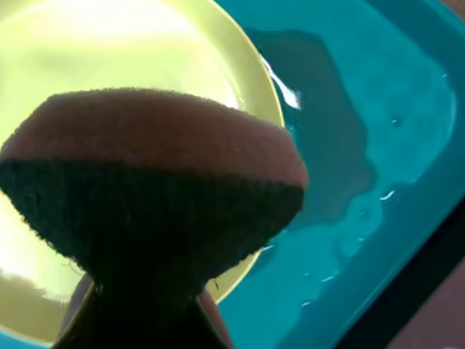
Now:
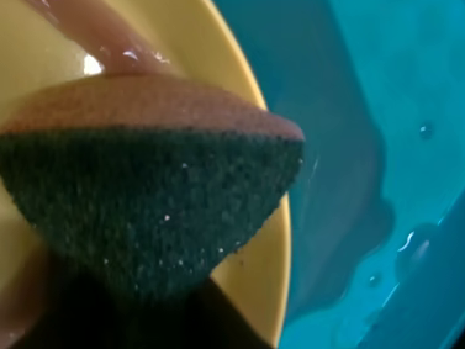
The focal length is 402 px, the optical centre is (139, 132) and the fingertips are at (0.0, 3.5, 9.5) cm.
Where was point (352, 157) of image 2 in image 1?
[344, 132]
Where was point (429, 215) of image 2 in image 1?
[403, 177]
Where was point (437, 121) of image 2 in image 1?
[404, 116]
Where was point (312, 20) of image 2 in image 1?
[316, 54]
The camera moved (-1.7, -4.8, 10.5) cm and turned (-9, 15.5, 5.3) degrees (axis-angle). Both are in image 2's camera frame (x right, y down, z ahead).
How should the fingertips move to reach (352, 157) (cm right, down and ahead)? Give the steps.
Same point in image 1: (344, 132)
Lens distortion: small
Corrected for the turn = (344, 132) rotated by (9, -15.5, -5.3) degrees = (219, 58)
Parallax in x = 219 - 352 = -133 px
Pixels from centre = 219 - 139 = 80 px
Depth = (focal length × move right - pixels from centre × move ahead) / parallax = (402 × (-1.7) - 80 × 10.5) / (-133) = (-683.4 - 840) / (-133) = -1523.4 / (-133) = 11.5 cm
Right of the camera = (x - centre x) × depth / focal length = (352 - 139) × 11.5 / 402 = 6.1 cm
Down from the camera = (y - centre y) × depth / focal length = (157 - 132) × 11.5 / 402 = 0.7 cm
Offset = (right, down, depth) - fingertips = (6.1, 0.7, 11.5) - (0.0, 3.5, 9.5) = (6.1, -2.8, 2.0) cm
Between the fingers? no
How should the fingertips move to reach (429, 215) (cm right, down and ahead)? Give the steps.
Same point in image 1: (403, 177)
Lens distortion: small
Corrected for the turn = (403, 177) rotated by (9, -15.5, -5.3) degrees = (268, 95)
Parallax in x = 268 - 429 = -161 px
Pixels from centre = 268 - 139 = 129 px
Depth = (focal length × move right - pixels from centre × move ahead) / parallax = (402 × (-1.7) - 129 × 10.5) / (-161) = (-683.4 - 1354.5) / (-161) = -2037.9 / (-161) = 12.7 cm
Right of the camera = (x - centre x) × depth / focal length = (429 - 139) × 12.7 / 402 = 9.2 cm
Down from the camera = (y - centre y) × depth / focal length = (215 - 132) × 12.7 / 402 = 2.6 cm
Offset = (right, down, depth) - fingertips = (9.2, 2.6, 12.7) - (0.0, 3.5, 9.5) = (9.2, -0.9, 3.2) cm
Between the fingers? no
